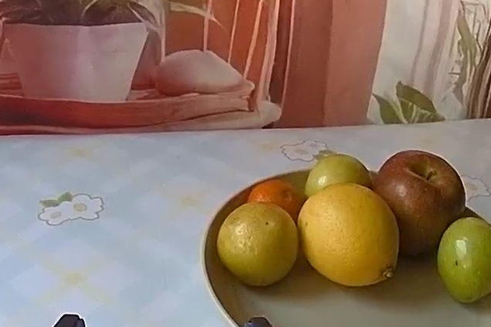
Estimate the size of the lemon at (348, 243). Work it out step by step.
True size ≈ 5.6 cm
Opposite edges: (348, 184), (348, 285)
Apparent size = 285 - 184 = 101 px
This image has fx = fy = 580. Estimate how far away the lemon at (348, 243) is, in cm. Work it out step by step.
Depth = focal length * true size / apparent size = 580 * 5.6 / 101 = 32.2 cm
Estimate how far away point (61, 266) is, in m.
0.349
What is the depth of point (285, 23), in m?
0.562
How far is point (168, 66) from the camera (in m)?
0.572
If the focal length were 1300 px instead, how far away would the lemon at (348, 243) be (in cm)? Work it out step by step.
Depth = focal length * true size / apparent size = 1300 * 5.6 / 101 = 72.1 cm
